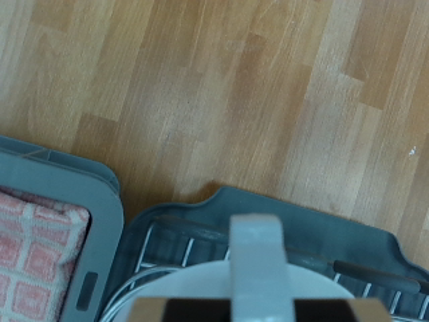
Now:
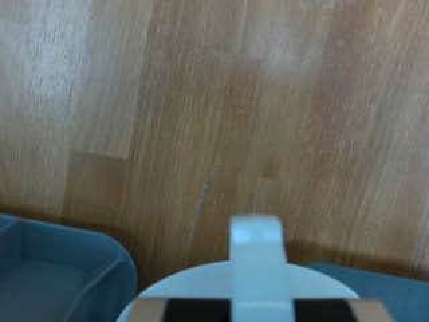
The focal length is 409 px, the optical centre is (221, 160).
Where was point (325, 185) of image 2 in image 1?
[232, 149]
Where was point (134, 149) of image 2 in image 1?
[123, 116]
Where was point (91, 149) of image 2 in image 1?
[95, 113]
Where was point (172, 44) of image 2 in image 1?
[152, 58]
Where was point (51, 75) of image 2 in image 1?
[76, 67]
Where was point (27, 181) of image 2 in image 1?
[50, 129]
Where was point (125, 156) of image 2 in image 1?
[116, 119]
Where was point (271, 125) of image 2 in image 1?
[205, 111]
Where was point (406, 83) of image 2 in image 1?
[277, 97]
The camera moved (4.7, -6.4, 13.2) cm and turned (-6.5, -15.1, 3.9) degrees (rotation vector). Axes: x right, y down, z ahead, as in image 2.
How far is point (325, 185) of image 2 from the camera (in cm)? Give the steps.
Match in image 1: (232, 149)
Lens distortion: small
With the camera's turn undone = (232, 149) rotated by (6.5, 15.1, -3.9) degrees = (341, 96)
Shift in y = 96 - 185 = -89 px
Pixels from centre = 96 - 160 = -64 px
Depth = (focal length * move down - pixels from centre * move ahead) / shift = (409 * (-6.4) - (-64) * 13.2) / (-89) = (-2617.6 - (-844.8)) / (-89) = -1772.8 / (-89) = 19.9 cm
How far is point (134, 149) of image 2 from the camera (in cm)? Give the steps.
Match in image 1: (123, 116)
Lens distortion: small
With the camera's turn undone = (123, 116) rotated by (6.5, 15.1, -3.9) degrees = (228, 73)
Shift in x = 228 - 134 = 94 px
Pixels from centre = 228 - 221 = 7 px
Depth = (focal length * move right - pixels from centre * move ahead) / shift = (409 * 4.7 - 7 * 13.2) / 94 = (1922.3 - 92.4) / 94 = 1829.9 / 94 = 19.5 cm
